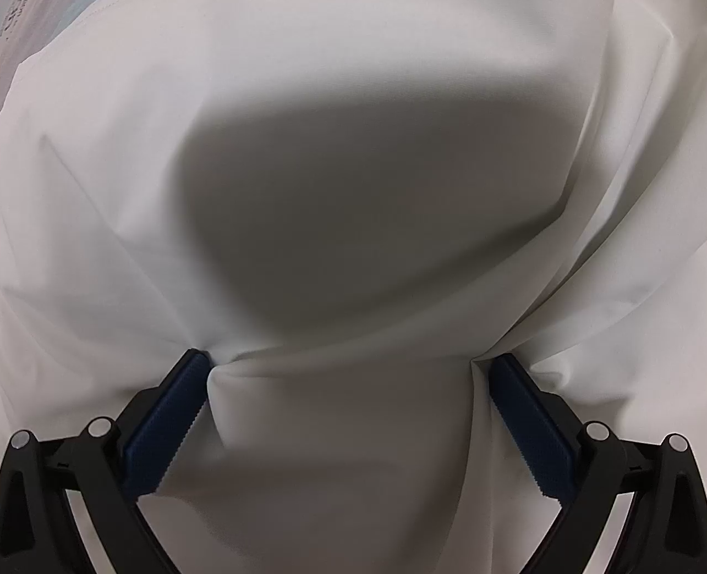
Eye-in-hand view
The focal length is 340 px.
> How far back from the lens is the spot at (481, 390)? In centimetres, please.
10.4 centimetres from the camera.
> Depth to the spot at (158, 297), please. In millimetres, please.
I'd estimate 100 millimetres.
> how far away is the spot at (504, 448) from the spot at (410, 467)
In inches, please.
1.3 inches
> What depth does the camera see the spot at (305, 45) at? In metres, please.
Approximately 0.070 metres.
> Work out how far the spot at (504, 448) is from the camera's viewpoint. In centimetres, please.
Somewhere near 9.9 centimetres.
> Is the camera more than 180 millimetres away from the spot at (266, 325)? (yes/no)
no
